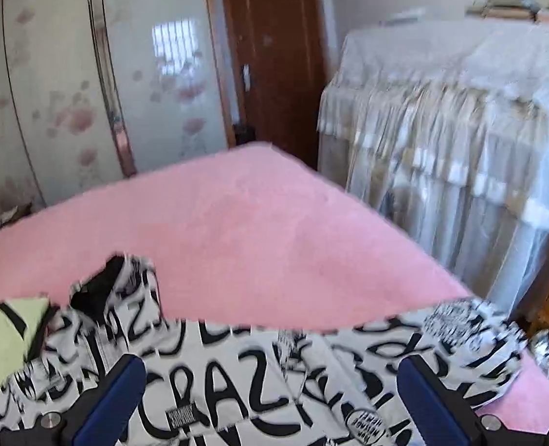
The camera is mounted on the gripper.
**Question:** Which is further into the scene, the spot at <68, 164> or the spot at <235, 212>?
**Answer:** The spot at <68, 164>

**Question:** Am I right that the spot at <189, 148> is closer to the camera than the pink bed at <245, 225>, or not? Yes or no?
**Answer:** No

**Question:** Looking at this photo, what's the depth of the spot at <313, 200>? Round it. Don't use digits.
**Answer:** Eighty-four centimetres

